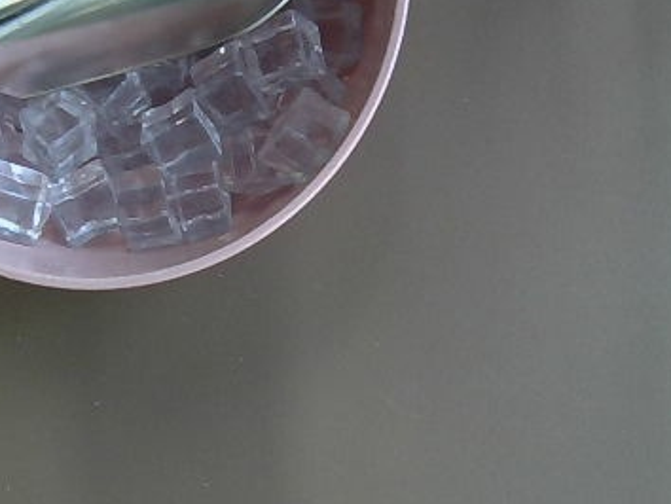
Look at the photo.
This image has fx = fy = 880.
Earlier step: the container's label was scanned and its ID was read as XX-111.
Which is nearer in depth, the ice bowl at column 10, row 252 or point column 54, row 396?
The ice bowl at column 10, row 252.

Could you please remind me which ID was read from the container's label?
XX-111

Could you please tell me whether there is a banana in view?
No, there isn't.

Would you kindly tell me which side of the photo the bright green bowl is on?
The bowl is pink, on the left.

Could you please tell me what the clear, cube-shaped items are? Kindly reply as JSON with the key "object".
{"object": "ice cubes"}

